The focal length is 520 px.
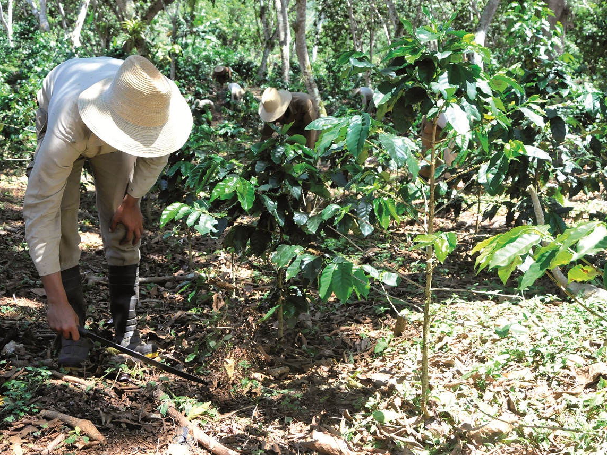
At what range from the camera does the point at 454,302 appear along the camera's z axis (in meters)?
3.77

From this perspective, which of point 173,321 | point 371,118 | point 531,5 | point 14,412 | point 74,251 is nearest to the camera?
point 371,118

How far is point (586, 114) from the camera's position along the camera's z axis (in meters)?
4.38

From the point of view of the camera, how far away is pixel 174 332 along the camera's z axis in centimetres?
339

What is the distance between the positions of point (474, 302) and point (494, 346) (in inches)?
27.6

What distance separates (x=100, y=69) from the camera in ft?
8.55

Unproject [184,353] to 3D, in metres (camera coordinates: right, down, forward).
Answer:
(-0.73, 0.76, 3.15)

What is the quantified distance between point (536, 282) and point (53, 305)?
3597 millimetres

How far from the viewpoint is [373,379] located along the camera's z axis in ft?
9.31

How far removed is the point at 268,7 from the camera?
2192 centimetres

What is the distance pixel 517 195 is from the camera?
4.38m

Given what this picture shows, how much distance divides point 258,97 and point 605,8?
9.74 m

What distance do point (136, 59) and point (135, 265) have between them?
123 cm

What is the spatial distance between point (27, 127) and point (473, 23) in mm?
15797

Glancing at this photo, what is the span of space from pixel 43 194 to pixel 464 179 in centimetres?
364

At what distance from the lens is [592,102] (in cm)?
393

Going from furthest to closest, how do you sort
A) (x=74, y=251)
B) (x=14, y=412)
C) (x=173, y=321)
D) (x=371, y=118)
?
(x=173, y=321), (x=74, y=251), (x=14, y=412), (x=371, y=118)

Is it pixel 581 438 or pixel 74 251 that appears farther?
pixel 74 251

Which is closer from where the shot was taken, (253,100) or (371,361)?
(371,361)

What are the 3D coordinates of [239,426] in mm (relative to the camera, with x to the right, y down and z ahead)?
(-309, 965, 2515)

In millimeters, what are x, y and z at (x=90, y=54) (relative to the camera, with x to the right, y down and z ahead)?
(-6703, -5451, 16379)

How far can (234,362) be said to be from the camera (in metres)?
2.86

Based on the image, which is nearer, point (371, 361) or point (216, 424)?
point (216, 424)
